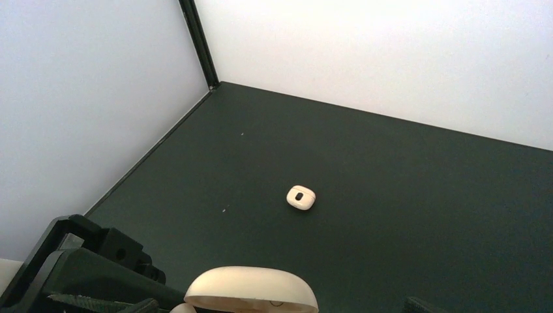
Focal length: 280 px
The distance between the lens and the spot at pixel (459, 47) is 21 inches.
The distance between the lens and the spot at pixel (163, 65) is 30 inches.
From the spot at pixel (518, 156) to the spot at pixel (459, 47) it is 10 inches.
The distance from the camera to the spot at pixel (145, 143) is 30 inches.
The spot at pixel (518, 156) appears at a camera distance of 23 inches.
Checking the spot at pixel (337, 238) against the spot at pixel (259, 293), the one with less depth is the spot at pixel (259, 293).
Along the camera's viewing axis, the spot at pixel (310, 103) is 31 inches out.
